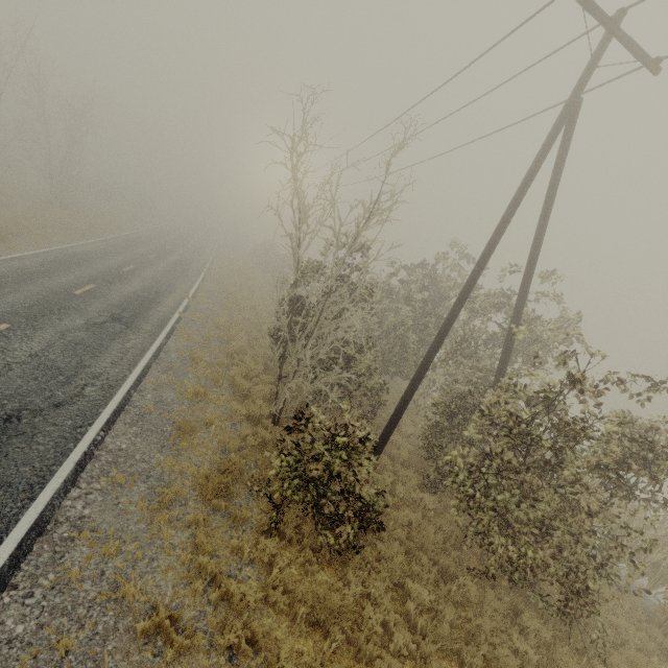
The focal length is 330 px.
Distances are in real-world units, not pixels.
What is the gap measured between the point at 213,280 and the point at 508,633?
24.9m

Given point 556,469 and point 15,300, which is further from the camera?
point 15,300

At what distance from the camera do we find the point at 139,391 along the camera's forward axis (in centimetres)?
931

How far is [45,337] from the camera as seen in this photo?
9664 millimetres

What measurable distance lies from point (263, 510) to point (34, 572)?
3744 millimetres

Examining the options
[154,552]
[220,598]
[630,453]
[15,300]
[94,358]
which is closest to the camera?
[220,598]

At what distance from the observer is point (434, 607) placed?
6.36m

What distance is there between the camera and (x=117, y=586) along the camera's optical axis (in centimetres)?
488

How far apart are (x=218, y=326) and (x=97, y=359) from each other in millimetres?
6668

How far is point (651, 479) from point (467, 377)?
22.3ft

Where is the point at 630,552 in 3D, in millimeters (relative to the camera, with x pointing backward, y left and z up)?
(-6281, -5584, -4112)

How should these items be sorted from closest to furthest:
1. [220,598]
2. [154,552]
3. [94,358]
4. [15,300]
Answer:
[220,598] < [154,552] < [94,358] < [15,300]

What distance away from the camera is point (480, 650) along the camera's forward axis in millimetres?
5863

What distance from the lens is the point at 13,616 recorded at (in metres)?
4.16

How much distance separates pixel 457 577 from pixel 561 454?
3557 mm

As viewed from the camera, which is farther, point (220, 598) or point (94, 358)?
point (94, 358)

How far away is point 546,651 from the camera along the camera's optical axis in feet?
21.9

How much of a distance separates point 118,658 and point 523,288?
404 inches

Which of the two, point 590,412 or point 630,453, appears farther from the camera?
point 630,453

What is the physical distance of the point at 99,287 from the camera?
48.8 ft

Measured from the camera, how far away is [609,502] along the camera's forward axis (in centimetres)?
609
